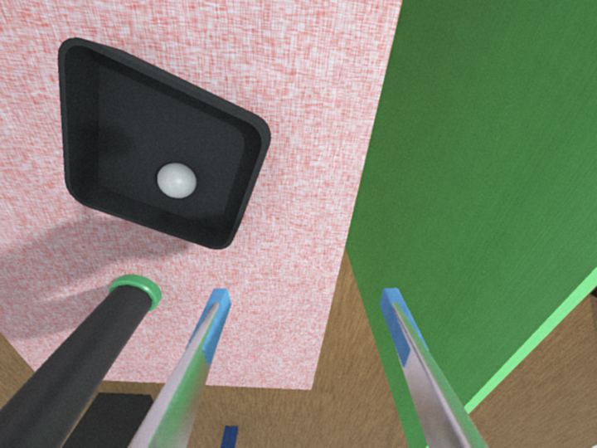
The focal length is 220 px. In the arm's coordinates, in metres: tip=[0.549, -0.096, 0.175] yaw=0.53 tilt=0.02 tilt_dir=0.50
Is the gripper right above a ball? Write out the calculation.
Ball: pixel (177, 180)
Where the gripper would land: (300, 183)
Gap right in the picture ≈ -0.162 m
Gap up in the picture ≈ 0.023 m
Picture right, in the arm's axes = (cos(yaw), sin(yaw)) = (cos(0.53), sin(0.53)) = (0.863, 0.506)
Picture up, in the arm's axes = (-sin(yaw), cos(yaw)) = (-0.506, 0.863)
Move = gap right * picture right + gap up * picture up = -0.162 * (0.863, 0.506) + 0.023 * (-0.506, 0.863) = (-0.151, -0.062) m
Target = tip + move = (0.549, -0.096) + (-0.151, -0.062) = (0.398, -0.158) m
Length of the move = sqrt((-0.151)^2 + (-0.062)^2) = 0.163 m
Lined up (within 0.02 m)? 0.163 >= 0.02, so no
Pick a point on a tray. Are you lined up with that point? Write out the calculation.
Tray: pixel (151, 134)
Where the gripper would land: (300, 183)
Gap right in the picture ≈ -0.204 m
Gap up in the picture ≈ 0.075 m
Picture right, in the arm's axes = (cos(yaw), sin(yaw)) = (cos(0.53), sin(0.53)) = (0.863, 0.506)
Picture up, in the arm's axes = (-sin(yaw), cos(yaw)) = (-0.506, 0.863)
Move = gap right * picture right + gap up * picture up = -0.204 * (0.863, 0.506) + 0.075 * (-0.506, 0.863) = (-0.214, -0.038) m
Target = tip + move = (0.549, -0.096) + (-0.214, -0.038) = (0.335, -0.134) m
Length of the move = sqrt((-0.214)^2 + (-0.038)^2) = 0.217 m
Lined up (within 0.02 m)? 0.217 >= 0.02, so no
